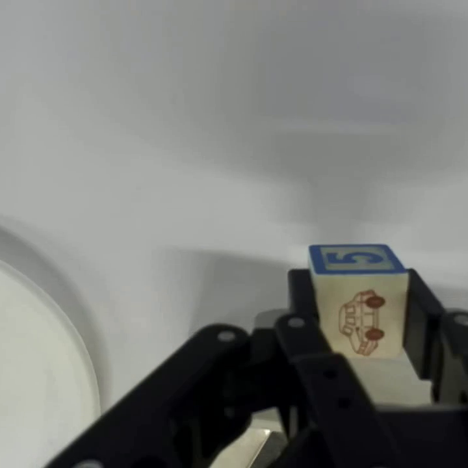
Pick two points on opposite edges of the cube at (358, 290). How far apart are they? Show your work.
True size ~ 3.8 cm
Edges: (358, 245), (358, 356)
Size in the image = 356 - 245 = 111 px
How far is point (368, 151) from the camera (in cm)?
19.7
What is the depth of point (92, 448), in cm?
8.5
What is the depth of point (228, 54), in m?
0.189
